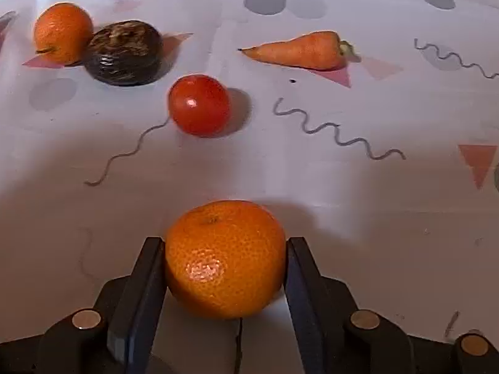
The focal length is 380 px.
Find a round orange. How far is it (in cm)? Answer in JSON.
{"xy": [227, 248], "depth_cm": 10.3}
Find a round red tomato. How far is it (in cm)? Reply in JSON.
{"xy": [196, 101], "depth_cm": 16.5}
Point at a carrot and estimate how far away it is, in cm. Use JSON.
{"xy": [319, 50], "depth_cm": 19.6}
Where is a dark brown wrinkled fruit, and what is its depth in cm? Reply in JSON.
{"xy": [124, 53], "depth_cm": 19.4}
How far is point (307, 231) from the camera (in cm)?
14.0
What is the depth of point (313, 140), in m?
0.171
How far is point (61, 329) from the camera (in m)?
0.072
